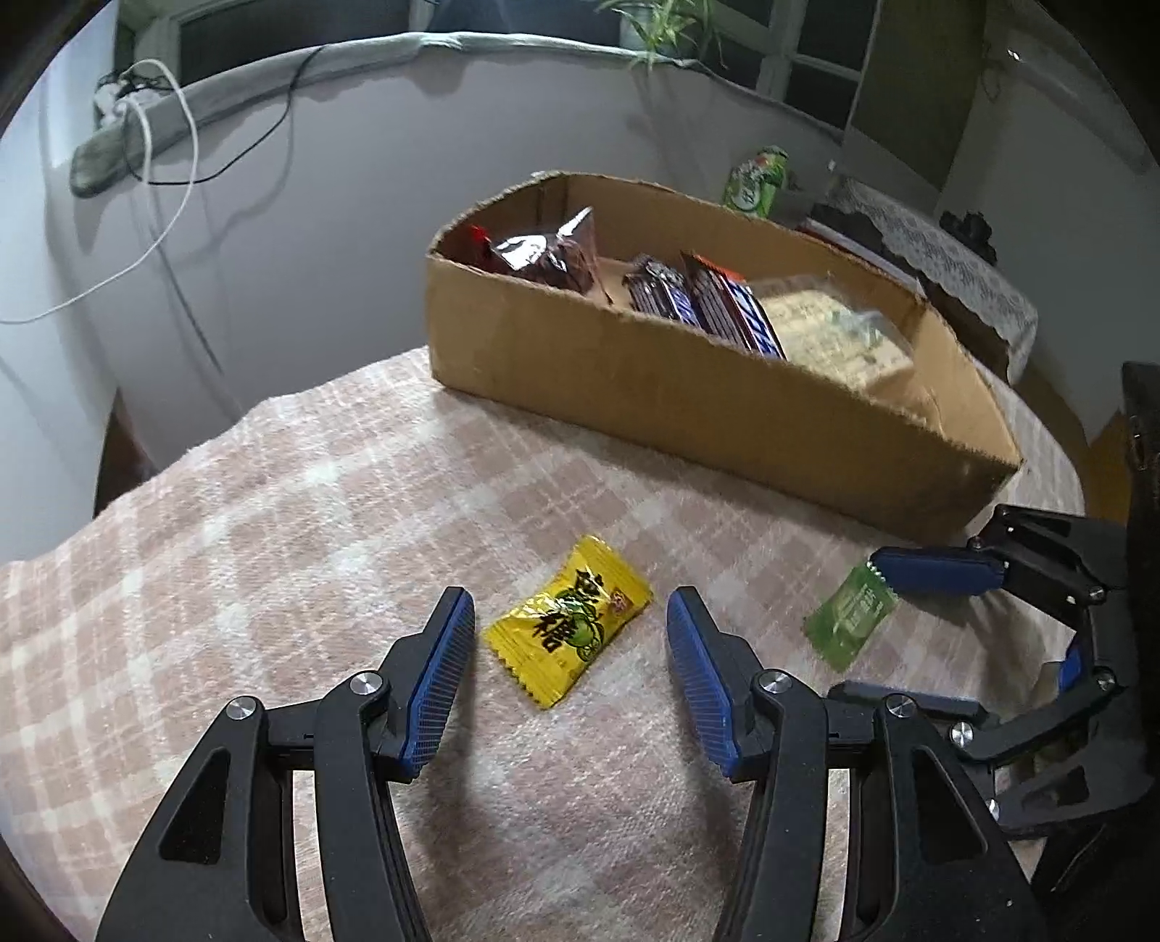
Query: To stop the yellow packet @ column 557, row 629 from being pushed sideways into the small green packet @ column 863, row 600, which side of the yellow packet @ column 557, row 629 should a stopper go on, right or left, as the camera sees it? Answer in JSON.
Result: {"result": "right"}
Query: If the small green packet @ column 863, row 600 and the yellow packet @ column 557, row 629 were accidentally swapped, on which side of the small green packet @ column 863, row 600 would the yellow packet @ column 557, row 629 then be, left or right? Answer in JSON.
Result: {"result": "right"}
